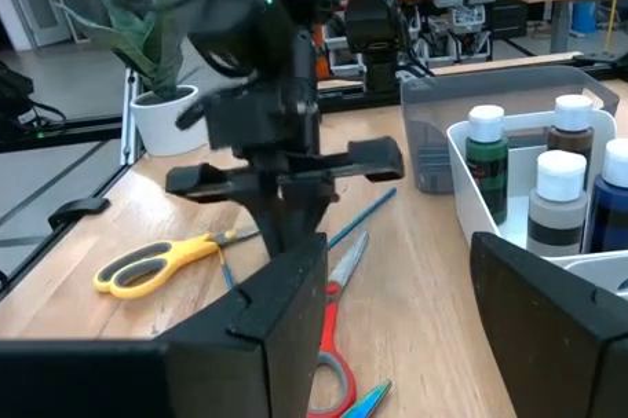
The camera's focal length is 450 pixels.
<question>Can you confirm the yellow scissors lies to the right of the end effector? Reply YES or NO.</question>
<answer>NO</answer>
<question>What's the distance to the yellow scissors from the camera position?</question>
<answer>roughly 36.9 cm</answer>
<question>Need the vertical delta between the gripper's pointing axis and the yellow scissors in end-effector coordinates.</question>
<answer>down by 15.6 cm</answer>
